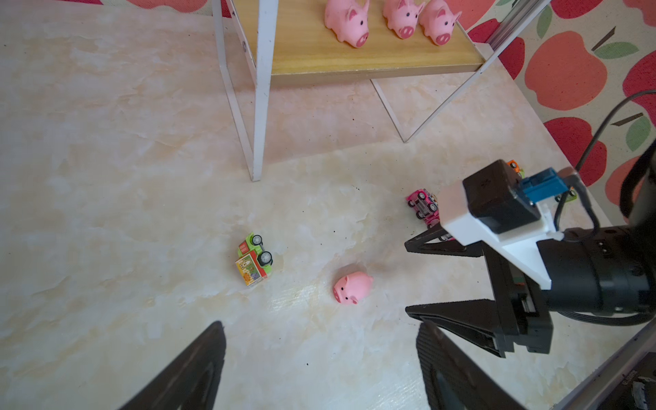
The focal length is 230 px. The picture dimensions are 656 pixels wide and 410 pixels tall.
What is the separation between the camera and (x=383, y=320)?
29.5 centimetres

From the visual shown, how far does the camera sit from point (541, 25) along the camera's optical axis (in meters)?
0.612

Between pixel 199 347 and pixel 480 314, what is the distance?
18.9cm

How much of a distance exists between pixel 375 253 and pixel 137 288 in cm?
28.2

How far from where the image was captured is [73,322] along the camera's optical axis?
215 millimetres

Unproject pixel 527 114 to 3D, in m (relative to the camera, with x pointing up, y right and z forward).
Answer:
(0.209, 0.527, 0.592)

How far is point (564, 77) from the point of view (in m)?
0.589

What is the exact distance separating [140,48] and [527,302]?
0.544m

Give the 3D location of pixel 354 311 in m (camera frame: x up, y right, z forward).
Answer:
(-0.130, 0.039, 0.289)

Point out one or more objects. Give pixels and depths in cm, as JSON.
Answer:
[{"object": "pink truck", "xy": [422, 205], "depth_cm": 36.0}]

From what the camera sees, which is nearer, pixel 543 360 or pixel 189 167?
pixel 189 167

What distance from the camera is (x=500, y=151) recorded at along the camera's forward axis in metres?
0.499

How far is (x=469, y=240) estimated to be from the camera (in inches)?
5.76

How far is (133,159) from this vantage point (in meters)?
0.286

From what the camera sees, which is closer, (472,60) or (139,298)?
(139,298)

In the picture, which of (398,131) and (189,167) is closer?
(189,167)

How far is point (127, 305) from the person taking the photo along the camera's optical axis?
231 millimetres

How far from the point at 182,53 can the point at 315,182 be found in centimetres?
29.1
